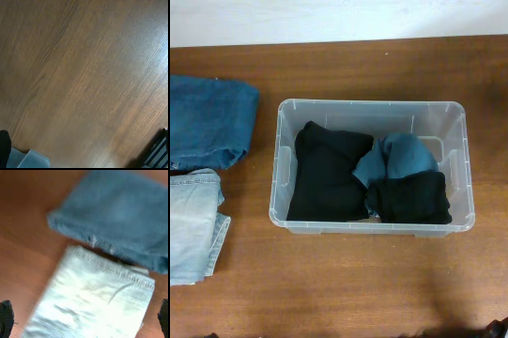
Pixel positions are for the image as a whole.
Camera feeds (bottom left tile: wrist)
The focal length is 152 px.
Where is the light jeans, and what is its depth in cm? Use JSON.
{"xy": [96, 296], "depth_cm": 31.2}
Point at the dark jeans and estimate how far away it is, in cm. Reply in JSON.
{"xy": [129, 216], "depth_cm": 36.0}
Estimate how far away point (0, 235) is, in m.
0.397
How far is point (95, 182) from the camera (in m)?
0.410
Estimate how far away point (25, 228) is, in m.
0.403
